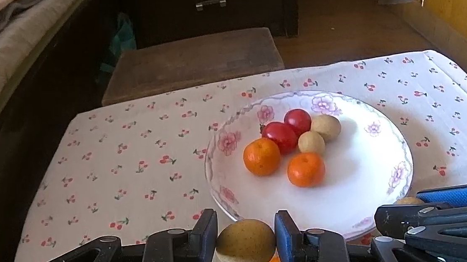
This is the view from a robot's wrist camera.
To reach the horizontal middle of the picture, the floral plate seen at (368,163) must slide left.
Pushing the round tan-brown fruit seen at (245,246) to the red tomato seen at (277,132) moves it, in depth from the camera, farther
Measured against the round tan-brown fruit seen at (245,246), the floral plate seen at (368,163) falls to the right in the image.
The red tomato seen at (277,132) is the target; the vertical direction the round tan-brown fruit seen at (245,246) needs to travel in the image is up.
Toward the tangerine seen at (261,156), the round tan-brown fruit seen at (245,246) must move in the image in this vertical direction: up.
Seen from the camera, the offset of the red tomato seen at (277,132) from the floral plate seen at (368,163) is 0.087 metres to the left, 0.031 metres up and 0.017 metres forward.
The tangerine, compared to the floral plate seen at (368,163), appears on the left side in the image.
